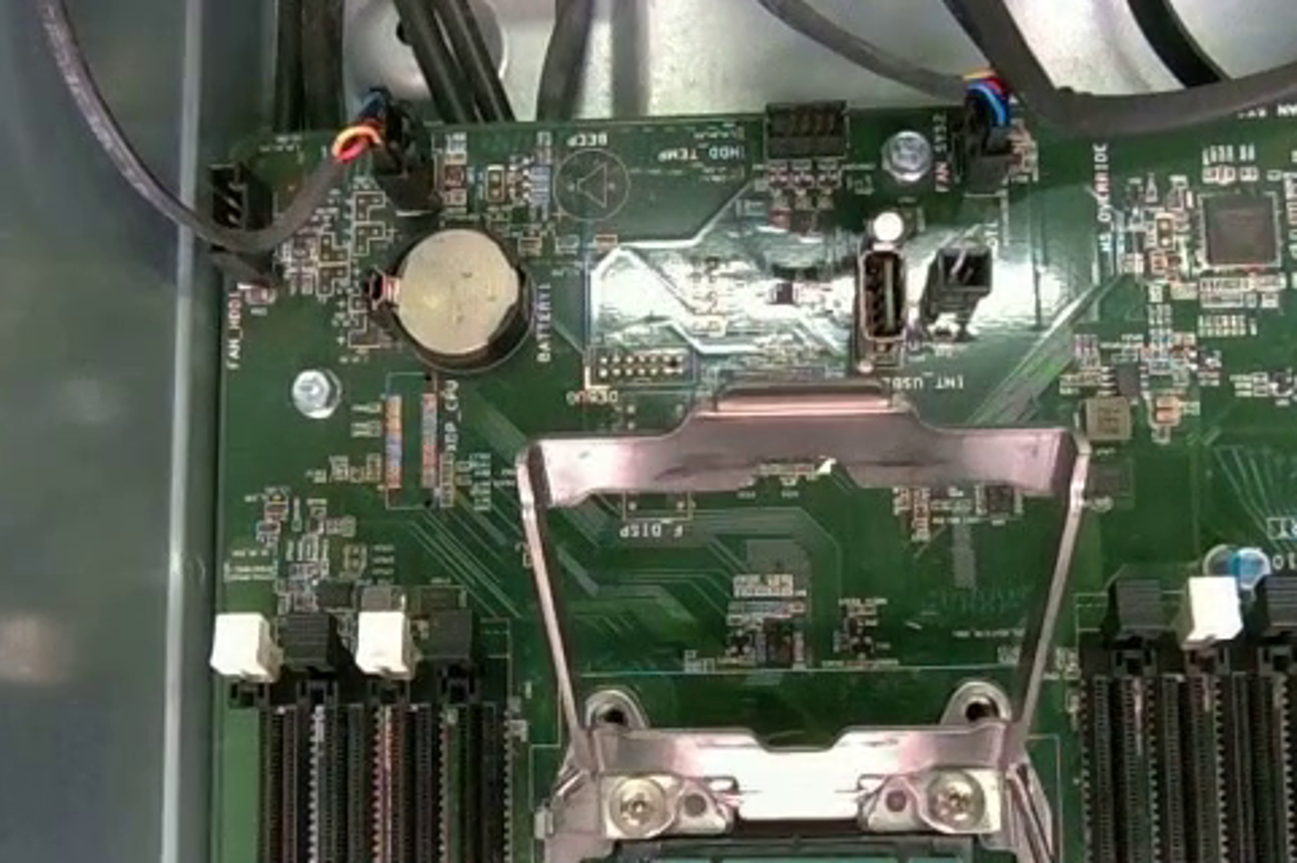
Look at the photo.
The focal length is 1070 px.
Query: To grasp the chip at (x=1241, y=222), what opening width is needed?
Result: Around 1.1 cm across.
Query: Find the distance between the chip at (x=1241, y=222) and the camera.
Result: Its depth is about 16.7 cm.
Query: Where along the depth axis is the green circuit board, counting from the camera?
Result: That's 16.6 cm.
